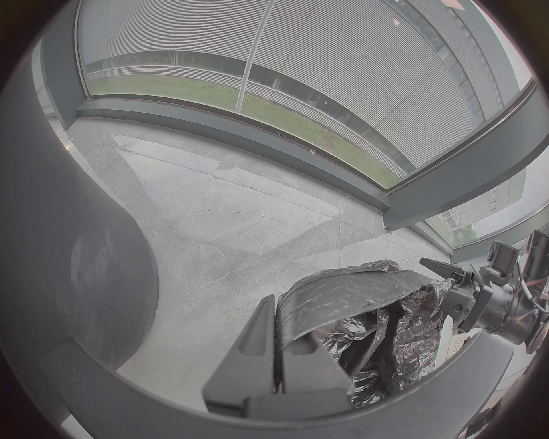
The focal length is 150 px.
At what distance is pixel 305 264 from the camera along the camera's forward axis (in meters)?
0.360

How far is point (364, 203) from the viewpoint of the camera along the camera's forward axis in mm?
529

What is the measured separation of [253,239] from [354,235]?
0.335m

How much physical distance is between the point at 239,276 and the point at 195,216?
0.163 m

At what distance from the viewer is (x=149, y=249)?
8.98 inches

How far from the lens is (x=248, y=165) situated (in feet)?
1.308

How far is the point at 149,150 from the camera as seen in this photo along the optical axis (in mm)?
306

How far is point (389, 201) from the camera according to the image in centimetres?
53.2

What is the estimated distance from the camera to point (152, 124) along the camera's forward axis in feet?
1.072

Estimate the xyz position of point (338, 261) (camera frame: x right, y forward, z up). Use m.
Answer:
(0.185, 0.399, -0.116)

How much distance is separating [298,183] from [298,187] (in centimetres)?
1.4

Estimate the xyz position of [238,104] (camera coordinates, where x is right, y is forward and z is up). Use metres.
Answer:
(-0.108, 0.359, 0.344)

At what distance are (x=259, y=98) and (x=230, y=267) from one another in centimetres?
44.8

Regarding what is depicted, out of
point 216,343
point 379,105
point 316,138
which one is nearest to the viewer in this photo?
point 216,343

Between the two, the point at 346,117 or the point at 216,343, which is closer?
the point at 216,343

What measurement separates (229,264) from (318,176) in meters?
0.372

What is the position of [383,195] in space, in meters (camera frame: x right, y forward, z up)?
(0.459, 0.533, 0.108)

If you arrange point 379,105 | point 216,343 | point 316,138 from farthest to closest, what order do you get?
point 316,138 > point 379,105 > point 216,343

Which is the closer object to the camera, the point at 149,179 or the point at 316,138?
the point at 149,179

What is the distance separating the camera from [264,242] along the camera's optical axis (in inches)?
13.50

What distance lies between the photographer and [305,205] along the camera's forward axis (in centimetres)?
42.2

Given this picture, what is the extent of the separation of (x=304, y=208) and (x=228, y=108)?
38.4 centimetres
